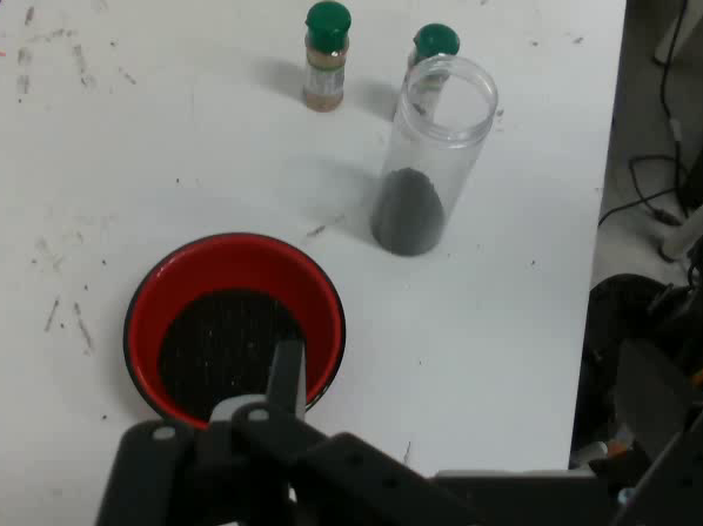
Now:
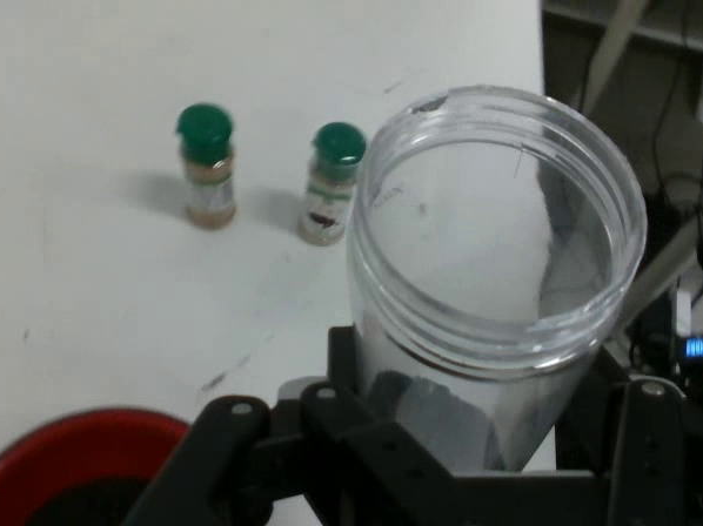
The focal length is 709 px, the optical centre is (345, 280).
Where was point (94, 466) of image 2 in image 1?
[227, 276]
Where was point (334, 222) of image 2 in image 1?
[424, 111]
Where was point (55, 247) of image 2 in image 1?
[200, 114]
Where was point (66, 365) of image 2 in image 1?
[206, 205]
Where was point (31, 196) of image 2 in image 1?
[182, 71]
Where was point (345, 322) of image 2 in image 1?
hidden
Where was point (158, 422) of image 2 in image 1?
[277, 246]
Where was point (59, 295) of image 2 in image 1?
[202, 151]
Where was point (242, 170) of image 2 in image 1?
[351, 64]
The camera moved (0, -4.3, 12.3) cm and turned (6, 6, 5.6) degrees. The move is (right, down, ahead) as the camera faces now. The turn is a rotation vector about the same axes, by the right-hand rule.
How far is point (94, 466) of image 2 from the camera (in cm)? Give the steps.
Match in image 1: (227, 276)
Lens distortion: small
With the camera's turn undone = (227, 276) rotated by (-6, -6, -5.6) degrees = (152, 367)
Parallax in y = 367 − 466 = -99 px
Pixels from centre = 367 − 280 = 87 px
Depth = (focal length × move down − pixels from centre × move ahead) / parallax = (709 × (-4.3) − 87 × 12.3) / (-99) = (-3048.7 − 1070.1) / (-99) = -4118.8 / (-99) = 41.6 cm
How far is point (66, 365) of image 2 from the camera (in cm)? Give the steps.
Match in image 1: (206, 205)
Lens distortion: small
With the camera's turn undone = (206, 205) rotated by (-6, -6, -5.6) degrees = (125, 296)
Parallax in y = 296 − 365 = -69 px
Pixels from centre = 296 − 280 = 16 px
Depth = (focal length × move down − pixels from centre × move ahead) / parallax = (709 × (-4.3) − 16 × 12.3) / (-69) = (-3048.7 − 196.8) / (-69) = -3245.5 / (-69) = 47.0 cm
